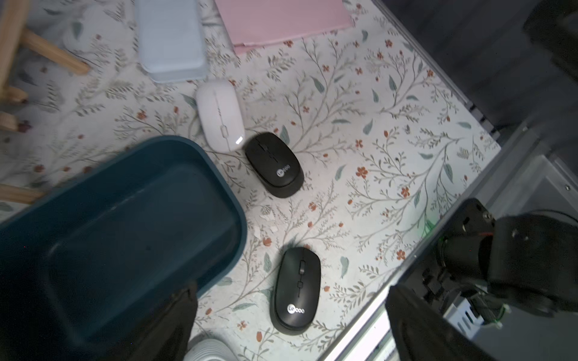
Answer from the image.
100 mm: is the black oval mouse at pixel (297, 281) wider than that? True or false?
False
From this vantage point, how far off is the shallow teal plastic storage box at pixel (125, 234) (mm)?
256 mm
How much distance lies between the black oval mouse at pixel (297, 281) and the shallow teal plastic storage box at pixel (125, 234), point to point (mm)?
223 mm
